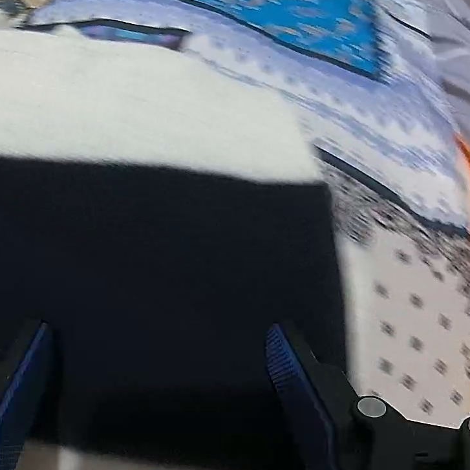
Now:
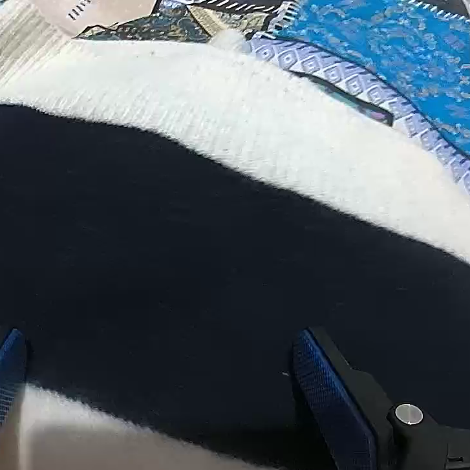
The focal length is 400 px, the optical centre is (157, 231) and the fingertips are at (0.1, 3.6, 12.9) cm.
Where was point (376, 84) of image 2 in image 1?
[176, 7]
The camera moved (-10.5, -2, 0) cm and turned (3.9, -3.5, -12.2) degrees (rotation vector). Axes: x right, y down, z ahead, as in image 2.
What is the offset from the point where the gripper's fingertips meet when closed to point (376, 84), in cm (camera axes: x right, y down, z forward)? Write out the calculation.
Match in image 1: (176, 7)
Lens distortion: too large to triangulate
Depth by eye ≈ 25.3 cm
Right of the camera ≈ 16.5 cm
Down from the camera ≈ -11.1 cm
From the fingertips = (right, down, depth) − fingertips = (16.5, -11.1, 25.3) − (0.1, 3.6, 12.9) = (16.4, -14.7, 12.4) cm
Would the fingertips close on that exact spot? no
